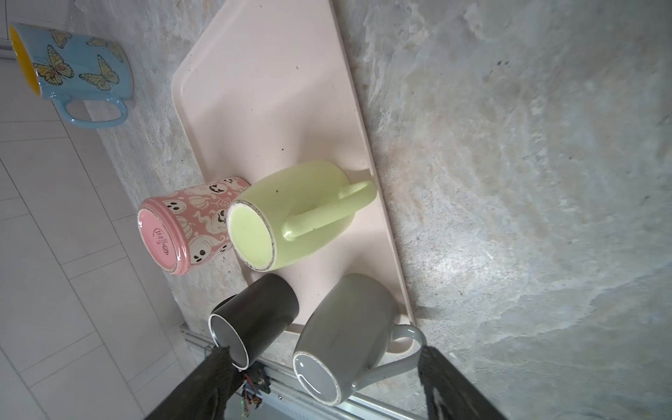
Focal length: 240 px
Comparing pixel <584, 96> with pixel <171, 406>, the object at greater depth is pixel <584, 96>.
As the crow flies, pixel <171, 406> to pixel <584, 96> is 237 mm.
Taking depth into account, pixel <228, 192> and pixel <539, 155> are 297 mm apart.
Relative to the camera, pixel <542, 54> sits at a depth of 140 mm.
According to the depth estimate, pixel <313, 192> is 194 mm from the camera.
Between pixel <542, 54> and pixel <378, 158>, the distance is 116 mm.
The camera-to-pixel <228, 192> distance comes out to 293 mm.
